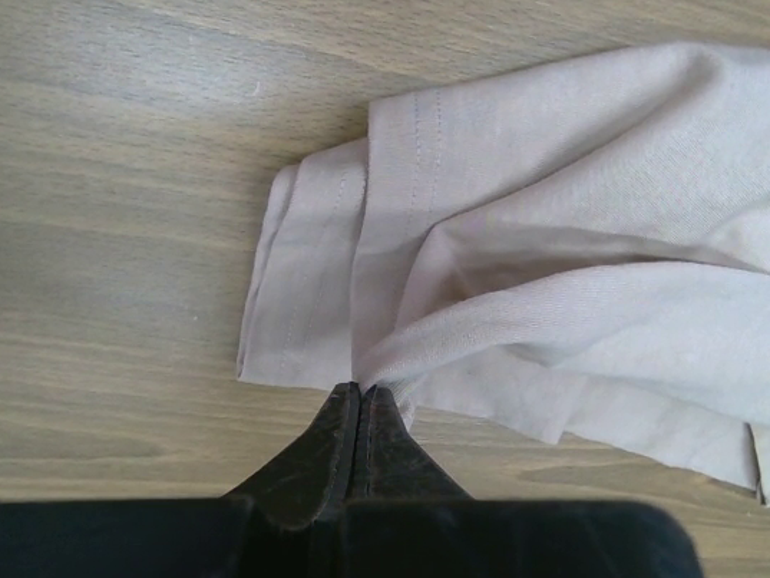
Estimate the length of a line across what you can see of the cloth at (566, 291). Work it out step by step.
Real size ≈ 14.4 cm
Endpoints: (538, 438), (613, 52)
Size in pixels = √((613 − 538)² + (438 − 52)²) = 393 px
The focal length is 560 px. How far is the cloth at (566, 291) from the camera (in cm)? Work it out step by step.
Depth = focal length × real size ÷ size in pixels = 560 × 14.4 ÷ 393 = 20.5 cm
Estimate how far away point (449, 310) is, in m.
0.182
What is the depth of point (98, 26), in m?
0.164
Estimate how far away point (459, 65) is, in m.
0.184
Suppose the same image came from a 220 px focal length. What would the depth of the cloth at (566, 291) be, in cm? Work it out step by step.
Depth = focal length × real size ÷ size in pixels = 220 × 14.4 ÷ 393 = 8.1 cm
